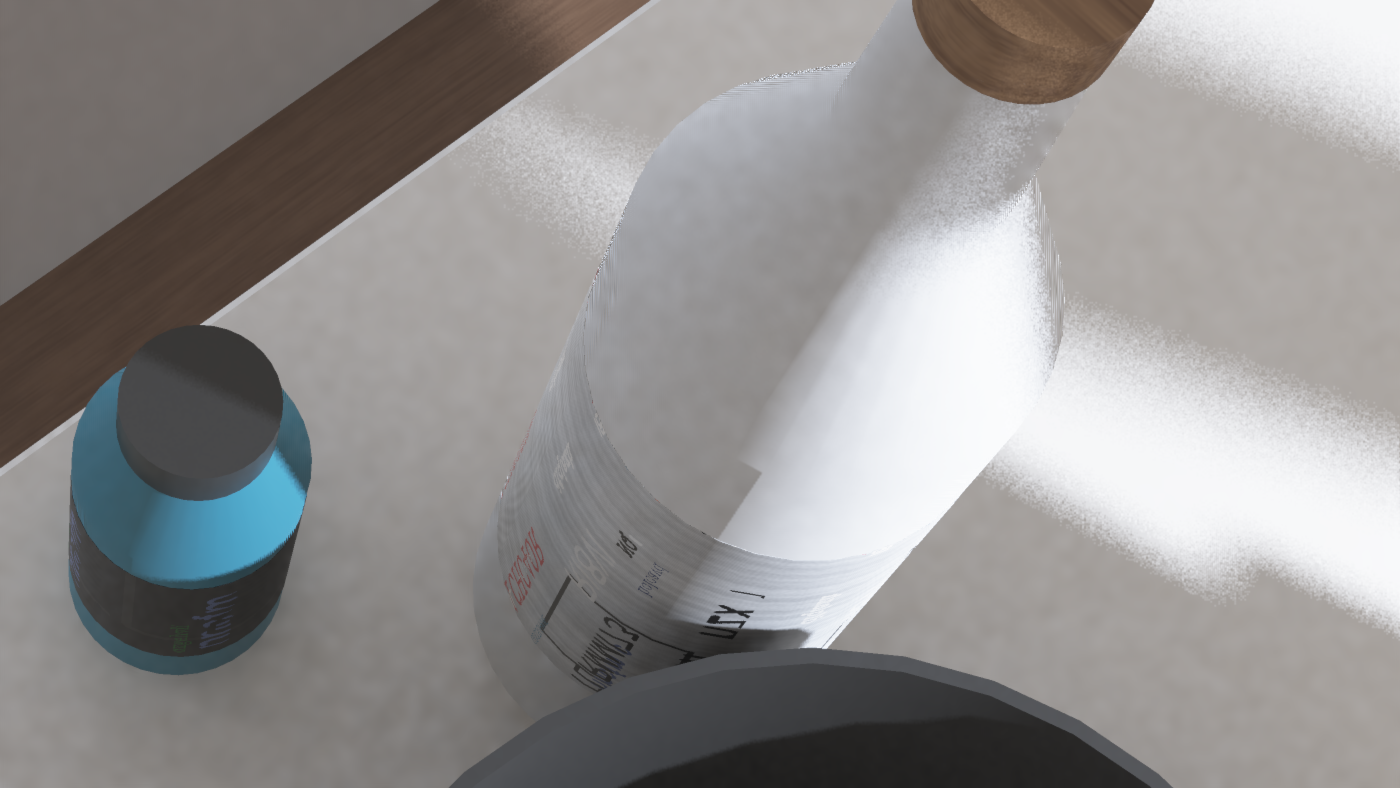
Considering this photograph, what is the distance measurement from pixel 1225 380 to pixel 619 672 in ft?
0.631

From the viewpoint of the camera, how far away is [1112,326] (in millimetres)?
727

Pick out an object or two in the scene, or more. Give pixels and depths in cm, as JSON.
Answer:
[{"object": "bottle", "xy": [186, 501], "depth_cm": 57.1}]

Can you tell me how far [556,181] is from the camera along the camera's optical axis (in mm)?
711

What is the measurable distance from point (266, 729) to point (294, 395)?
0.076 metres

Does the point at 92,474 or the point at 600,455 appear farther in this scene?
the point at 92,474

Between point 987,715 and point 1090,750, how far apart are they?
2.0cm

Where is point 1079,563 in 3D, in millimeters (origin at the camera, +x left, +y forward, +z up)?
(-87, 704, -39)

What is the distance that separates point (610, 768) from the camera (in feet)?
1.988

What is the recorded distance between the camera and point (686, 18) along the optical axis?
733mm

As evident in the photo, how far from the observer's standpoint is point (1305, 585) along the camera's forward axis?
0.713m

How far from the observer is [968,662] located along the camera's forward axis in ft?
2.265

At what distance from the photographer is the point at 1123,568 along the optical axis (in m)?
0.706

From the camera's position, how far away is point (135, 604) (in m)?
0.610

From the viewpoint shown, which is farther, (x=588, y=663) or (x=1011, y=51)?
(x=588, y=663)

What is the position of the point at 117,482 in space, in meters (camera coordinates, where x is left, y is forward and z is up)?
(0.109, 0.575, -0.017)

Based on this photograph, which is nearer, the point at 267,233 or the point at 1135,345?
the point at 1135,345

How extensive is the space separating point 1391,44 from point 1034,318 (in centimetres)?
31.3
